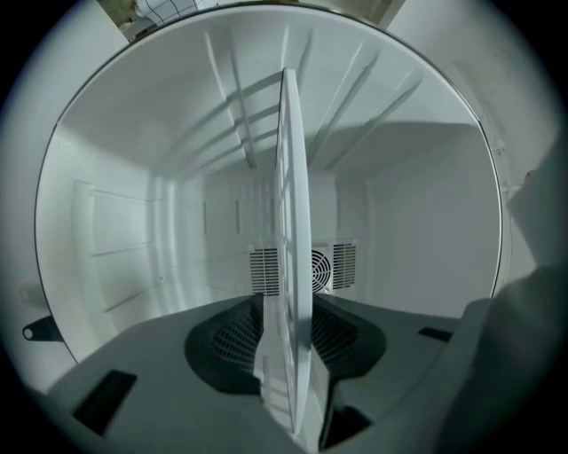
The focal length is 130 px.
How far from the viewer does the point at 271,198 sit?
0.225m

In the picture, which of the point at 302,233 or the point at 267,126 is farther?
the point at 267,126

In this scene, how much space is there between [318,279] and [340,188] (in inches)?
6.76

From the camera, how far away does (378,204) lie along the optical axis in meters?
0.215

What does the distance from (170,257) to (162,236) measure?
4.2 cm

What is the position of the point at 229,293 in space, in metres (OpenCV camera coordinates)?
(-0.104, 0.124, 0.228)

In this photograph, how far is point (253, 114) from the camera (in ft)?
0.308

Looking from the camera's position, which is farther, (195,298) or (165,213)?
(195,298)

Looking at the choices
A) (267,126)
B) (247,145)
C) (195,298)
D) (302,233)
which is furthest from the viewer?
(195,298)

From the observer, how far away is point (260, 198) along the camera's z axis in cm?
22.4

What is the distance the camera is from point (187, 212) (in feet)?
0.701

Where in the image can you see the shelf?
[293,203]

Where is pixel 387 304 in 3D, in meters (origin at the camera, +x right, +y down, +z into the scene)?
(0.185, 0.140, 0.188)

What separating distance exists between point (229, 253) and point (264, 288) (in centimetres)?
9.1

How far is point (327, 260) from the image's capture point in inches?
9.11

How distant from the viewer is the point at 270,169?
211mm

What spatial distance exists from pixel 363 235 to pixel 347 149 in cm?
16.5

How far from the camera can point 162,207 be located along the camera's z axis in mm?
186
